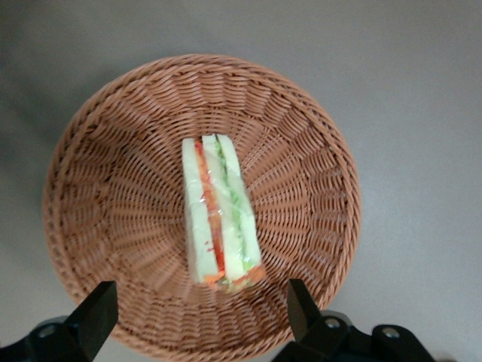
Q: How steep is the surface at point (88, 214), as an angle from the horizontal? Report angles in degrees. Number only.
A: 60
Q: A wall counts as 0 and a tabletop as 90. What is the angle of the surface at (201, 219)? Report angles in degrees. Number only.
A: 40
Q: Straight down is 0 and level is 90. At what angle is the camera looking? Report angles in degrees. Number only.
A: 8
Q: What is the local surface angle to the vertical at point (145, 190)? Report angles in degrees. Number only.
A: 87
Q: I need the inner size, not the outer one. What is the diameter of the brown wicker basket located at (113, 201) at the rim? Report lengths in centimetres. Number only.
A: 27
